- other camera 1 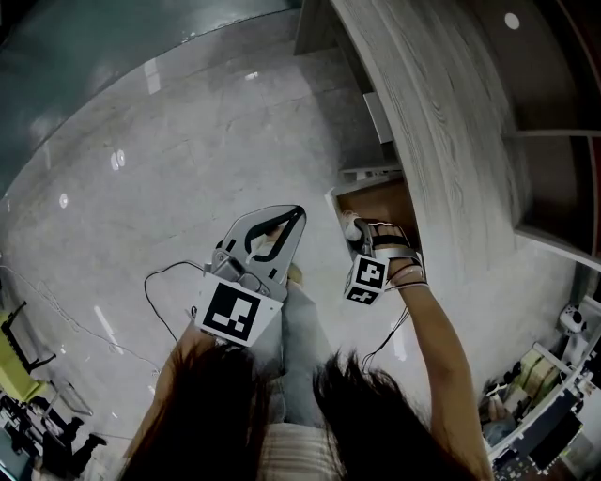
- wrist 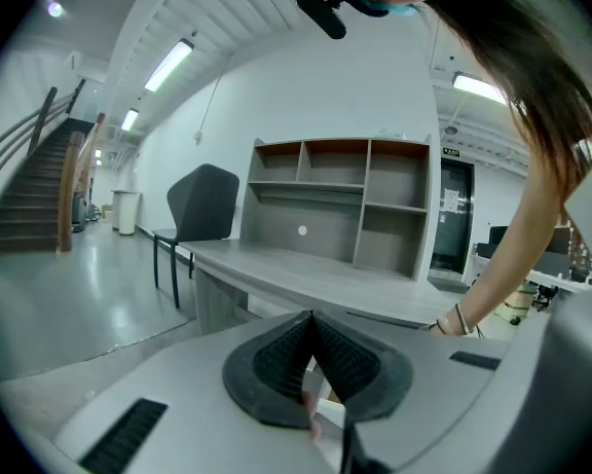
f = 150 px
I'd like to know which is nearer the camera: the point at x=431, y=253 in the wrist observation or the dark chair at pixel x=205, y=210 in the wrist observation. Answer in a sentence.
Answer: Looking at the point at x=431, y=253 in the wrist observation and the dark chair at pixel x=205, y=210 in the wrist observation, the camera sits closer to the point at x=431, y=253 in the wrist observation.
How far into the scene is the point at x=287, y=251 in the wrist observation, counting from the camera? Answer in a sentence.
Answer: From the lens, the point at x=287, y=251 in the wrist observation is about 30.6 in away.
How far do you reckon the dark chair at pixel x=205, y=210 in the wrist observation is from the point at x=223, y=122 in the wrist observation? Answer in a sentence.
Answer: The distance separating the dark chair at pixel x=205, y=210 in the wrist observation and the point at x=223, y=122 in the wrist observation is roughly 36.5 in.
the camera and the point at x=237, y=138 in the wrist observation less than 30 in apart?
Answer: No.
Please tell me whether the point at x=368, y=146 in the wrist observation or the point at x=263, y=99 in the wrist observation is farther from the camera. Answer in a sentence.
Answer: Of the point at x=368, y=146 in the wrist observation and the point at x=263, y=99 in the wrist observation, the one sitting further away is the point at x=263, y=99 in the wrist observation.
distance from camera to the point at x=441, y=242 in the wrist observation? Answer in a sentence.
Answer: Measured from the camera, the point at x=441, y=242 in the wrist observation is 94.7 in away.
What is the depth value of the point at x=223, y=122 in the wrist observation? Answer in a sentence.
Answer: The point at x=223, y=122 in the wrist observation appears at a camera distance of 43.5 in.
